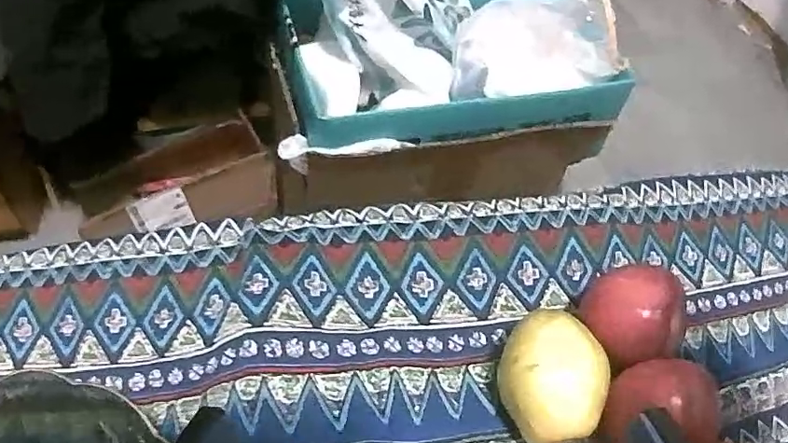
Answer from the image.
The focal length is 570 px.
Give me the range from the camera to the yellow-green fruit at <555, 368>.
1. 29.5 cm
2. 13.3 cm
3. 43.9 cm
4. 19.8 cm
1

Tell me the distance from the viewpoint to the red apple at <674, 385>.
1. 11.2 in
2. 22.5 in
1

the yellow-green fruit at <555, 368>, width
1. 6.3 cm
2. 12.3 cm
1

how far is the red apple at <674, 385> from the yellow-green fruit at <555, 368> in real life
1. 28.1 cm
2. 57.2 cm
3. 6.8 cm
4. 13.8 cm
3

